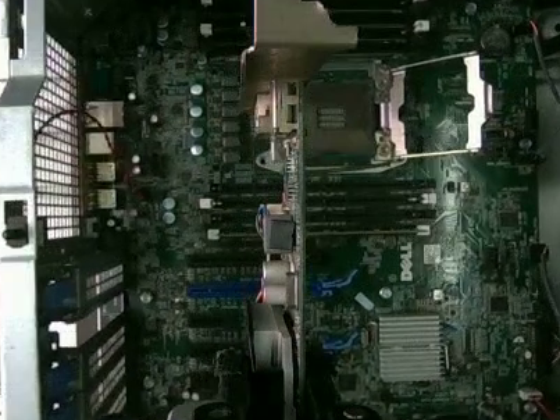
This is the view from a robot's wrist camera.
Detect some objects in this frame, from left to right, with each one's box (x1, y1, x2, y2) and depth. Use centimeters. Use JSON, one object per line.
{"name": "blue plastic part", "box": [42, 278, 78, 310], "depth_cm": 26.5}
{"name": "blue plastic part", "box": [44, 362, 76, 401], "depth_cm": 26.2}
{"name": "blue plastic part", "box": [186, 280, 261, 300], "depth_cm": 37.5}
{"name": "blue plastic part", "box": [310, 270, 359, 298], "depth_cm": 37.7}
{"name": "blue plastic part", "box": [322, 330, 361, 352], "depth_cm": 37.7}
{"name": "silver heat sink", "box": [379, 314, 445, 382], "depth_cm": 37.2}

